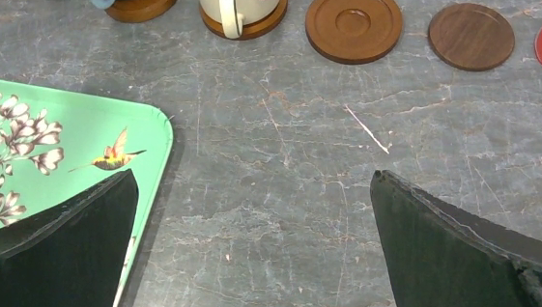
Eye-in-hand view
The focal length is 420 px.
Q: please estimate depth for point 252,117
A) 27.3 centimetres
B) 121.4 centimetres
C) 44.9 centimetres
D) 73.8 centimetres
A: C
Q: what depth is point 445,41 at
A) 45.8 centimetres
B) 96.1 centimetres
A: A
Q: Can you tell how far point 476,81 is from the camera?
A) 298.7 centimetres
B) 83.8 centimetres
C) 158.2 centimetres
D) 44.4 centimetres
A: D
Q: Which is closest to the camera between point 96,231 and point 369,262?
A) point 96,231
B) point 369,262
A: A
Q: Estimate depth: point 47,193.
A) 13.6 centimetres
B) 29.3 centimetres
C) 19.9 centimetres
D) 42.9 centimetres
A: D
